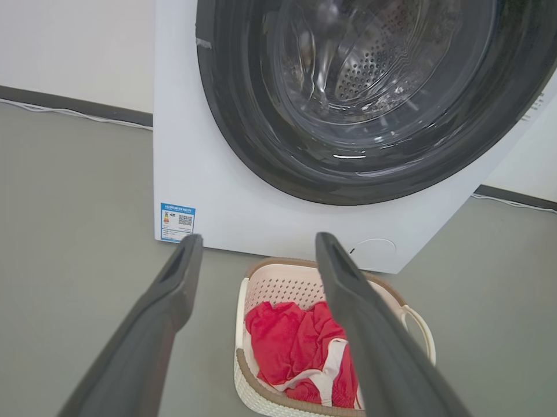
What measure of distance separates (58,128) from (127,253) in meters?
0.585

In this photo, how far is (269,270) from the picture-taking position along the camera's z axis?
1.798ft

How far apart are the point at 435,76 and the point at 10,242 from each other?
0.884 meters

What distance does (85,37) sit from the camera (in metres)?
1.006

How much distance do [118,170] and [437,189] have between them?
84.1 cm

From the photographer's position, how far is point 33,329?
1.493ft

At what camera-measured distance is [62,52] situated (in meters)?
1.026

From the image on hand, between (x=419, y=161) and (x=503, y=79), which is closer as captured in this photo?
(x=503, y=79)

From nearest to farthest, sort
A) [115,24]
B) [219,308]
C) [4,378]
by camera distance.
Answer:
[4,378] < [219,308] < [115,24]

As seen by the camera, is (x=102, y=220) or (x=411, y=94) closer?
(x=411, y=94)

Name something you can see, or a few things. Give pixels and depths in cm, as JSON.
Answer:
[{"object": "basket", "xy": [264, 284], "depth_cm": 56.2}]

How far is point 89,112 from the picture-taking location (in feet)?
3.554

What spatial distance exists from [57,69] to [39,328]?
1052 mm

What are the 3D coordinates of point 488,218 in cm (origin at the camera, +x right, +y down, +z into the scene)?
(94.3, 4.6, 131.8)

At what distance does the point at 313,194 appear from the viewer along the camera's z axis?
57.4 cm

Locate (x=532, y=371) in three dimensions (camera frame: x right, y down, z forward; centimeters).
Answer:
(69.5, 44.7, 76.4)

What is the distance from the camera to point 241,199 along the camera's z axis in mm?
625

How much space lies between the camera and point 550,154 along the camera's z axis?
53.10 inches
